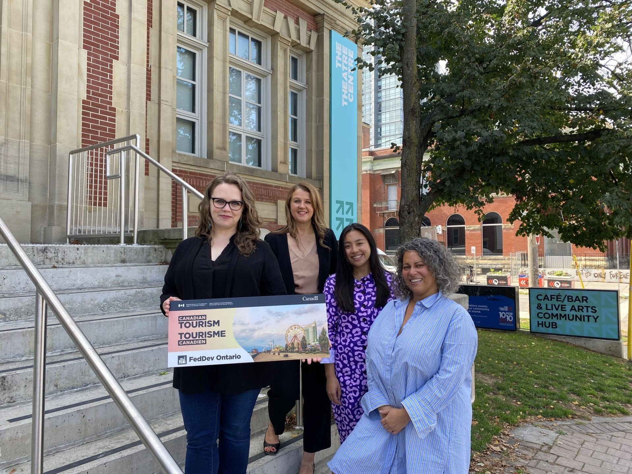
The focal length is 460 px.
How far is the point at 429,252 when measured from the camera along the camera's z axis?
2352mm

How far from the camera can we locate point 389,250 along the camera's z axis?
4331 cm

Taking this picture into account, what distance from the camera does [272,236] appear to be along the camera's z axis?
2.92 m

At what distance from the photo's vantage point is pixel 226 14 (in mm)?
9625

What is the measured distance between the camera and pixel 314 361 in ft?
8.57

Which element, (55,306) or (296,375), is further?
(296,375)

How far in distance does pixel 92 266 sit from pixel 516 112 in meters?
6.11

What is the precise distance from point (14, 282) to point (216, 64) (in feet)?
21.8

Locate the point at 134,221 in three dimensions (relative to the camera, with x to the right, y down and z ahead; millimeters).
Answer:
(-2406, -203, 6082)

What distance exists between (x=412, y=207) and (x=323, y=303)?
16.3 feet

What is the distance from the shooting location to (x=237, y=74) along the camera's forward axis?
411 inches

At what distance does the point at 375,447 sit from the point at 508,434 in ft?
12.8

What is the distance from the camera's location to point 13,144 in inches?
252

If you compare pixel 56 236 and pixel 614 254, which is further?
pixel 614 254

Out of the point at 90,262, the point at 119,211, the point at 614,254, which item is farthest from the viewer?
the point at 614,254

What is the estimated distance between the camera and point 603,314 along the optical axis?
415 inches

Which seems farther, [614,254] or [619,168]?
[614,254]

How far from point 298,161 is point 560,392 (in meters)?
7.80

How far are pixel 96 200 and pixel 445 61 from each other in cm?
639

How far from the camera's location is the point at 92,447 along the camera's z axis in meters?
2.73

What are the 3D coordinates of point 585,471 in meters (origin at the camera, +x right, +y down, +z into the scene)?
(2.56, 2.24, 4.36)

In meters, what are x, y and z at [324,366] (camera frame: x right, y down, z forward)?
(0.05, 0.77, 2.71)

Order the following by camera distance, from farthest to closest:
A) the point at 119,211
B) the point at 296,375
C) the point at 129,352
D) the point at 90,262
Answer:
the point at 119,211, the point at 90,262, the point at 129,352, the point at 296,375
